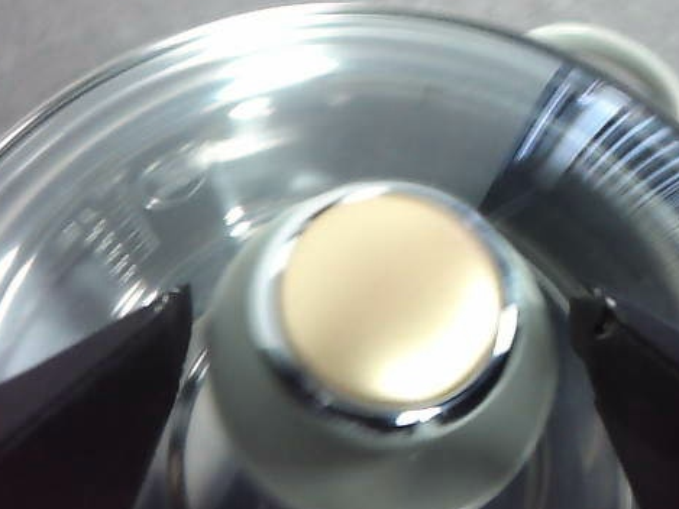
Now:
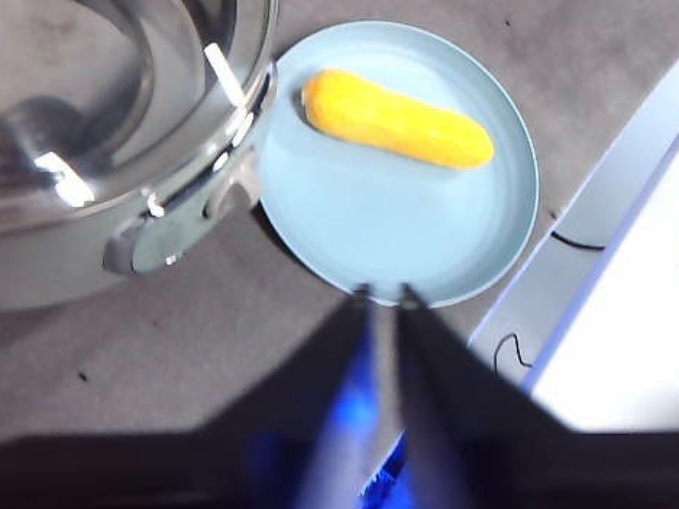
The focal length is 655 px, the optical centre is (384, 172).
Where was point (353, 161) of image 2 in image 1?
out of view
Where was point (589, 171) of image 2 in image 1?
out of view
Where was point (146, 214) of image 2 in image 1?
out of view
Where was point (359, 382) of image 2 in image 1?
on the gripper
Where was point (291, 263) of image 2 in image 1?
out of view
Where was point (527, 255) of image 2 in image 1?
out of view
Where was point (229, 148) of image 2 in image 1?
out of view
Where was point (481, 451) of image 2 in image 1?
on the gripper
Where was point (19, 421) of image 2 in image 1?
out of view
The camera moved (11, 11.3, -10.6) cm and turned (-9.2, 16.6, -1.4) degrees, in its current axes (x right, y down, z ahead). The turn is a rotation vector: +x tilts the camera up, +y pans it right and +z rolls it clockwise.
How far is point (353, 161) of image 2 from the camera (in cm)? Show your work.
Same point in image 1: out of view, so can't triangulate
Estimated depth ≈ 43.0 cm
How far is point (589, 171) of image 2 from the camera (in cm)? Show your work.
Same point in image 1: out of view, so can't triangulate
Estimated depth ≈ 49.6 cm
